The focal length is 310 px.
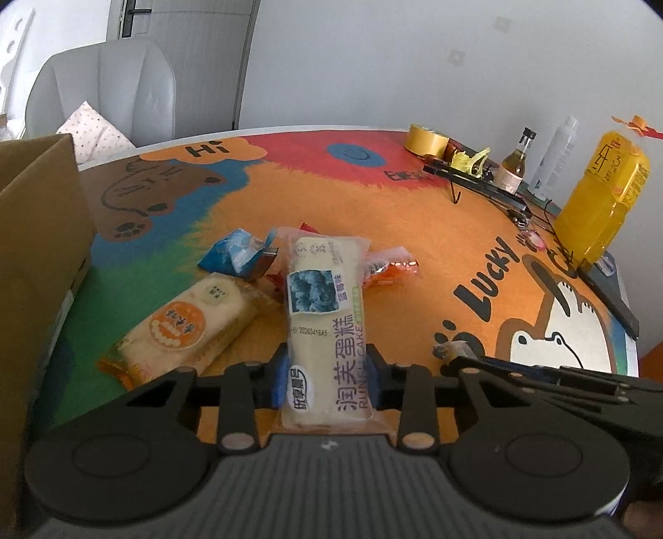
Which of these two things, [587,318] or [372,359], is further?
[587,318]

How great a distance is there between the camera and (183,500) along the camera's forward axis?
0.039 meters

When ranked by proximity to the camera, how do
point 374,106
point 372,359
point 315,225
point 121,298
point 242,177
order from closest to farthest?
point 372,359, point 121,298, point 315,225, point 242,177, point 374,106

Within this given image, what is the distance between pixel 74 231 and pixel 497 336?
0.317 m

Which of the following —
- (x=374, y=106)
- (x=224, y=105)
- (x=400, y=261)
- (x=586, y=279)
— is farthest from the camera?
(x=224, y=105)

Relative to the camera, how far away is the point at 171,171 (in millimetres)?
302

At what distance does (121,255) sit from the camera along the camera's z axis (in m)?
0.198

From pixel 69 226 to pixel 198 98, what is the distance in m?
1.868

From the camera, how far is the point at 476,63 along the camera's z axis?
69.0 cm

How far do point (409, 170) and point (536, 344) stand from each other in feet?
1.083

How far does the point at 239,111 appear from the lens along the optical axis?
1.763 m

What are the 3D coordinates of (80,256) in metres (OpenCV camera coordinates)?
(-0.156, -0.013, 0.148)

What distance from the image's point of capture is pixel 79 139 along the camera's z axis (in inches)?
22.13

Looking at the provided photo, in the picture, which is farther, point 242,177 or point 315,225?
point 242,177

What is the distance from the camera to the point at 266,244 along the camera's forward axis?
194 millimetres

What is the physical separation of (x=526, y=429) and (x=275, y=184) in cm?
31.7

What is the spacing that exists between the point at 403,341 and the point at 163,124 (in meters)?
0.879

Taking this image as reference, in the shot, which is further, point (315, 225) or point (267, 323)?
point (315, 225)

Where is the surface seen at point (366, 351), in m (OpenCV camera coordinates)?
(0.018, 0.035, 0.141)

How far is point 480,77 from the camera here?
0.702m

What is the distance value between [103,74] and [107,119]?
15.1 centimetres

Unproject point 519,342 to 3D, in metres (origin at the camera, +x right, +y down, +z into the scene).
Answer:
(0.168, 0.057, 0.228)

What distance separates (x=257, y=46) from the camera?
4.651 feet
